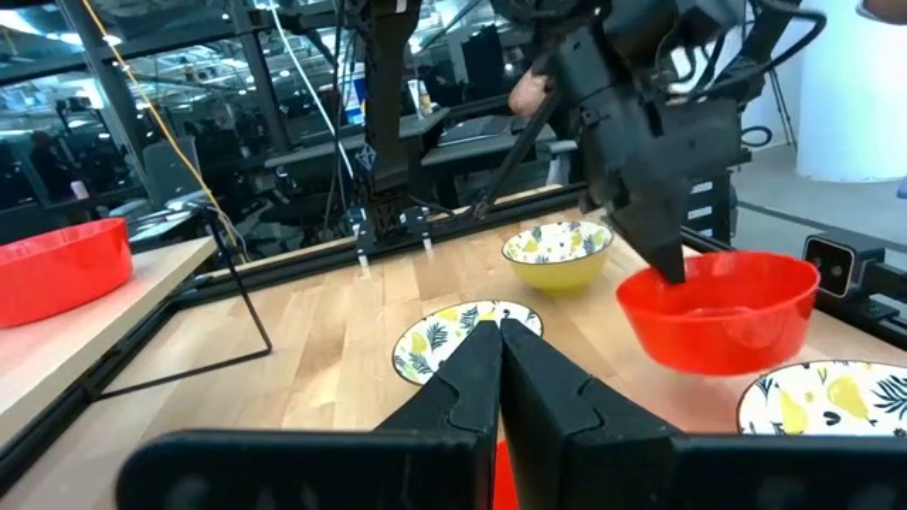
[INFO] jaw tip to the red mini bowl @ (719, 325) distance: 19.8 centimetres
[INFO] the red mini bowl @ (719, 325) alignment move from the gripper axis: 13.5 centimetres right / 6.5 centimetres down
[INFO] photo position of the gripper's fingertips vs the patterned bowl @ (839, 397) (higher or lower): higher
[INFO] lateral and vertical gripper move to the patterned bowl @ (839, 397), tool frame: 19.9 centimetres right / 10.0 centimetres down
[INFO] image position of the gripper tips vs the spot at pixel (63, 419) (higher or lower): higher
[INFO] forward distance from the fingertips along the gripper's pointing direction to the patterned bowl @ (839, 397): 11.2 centimetres
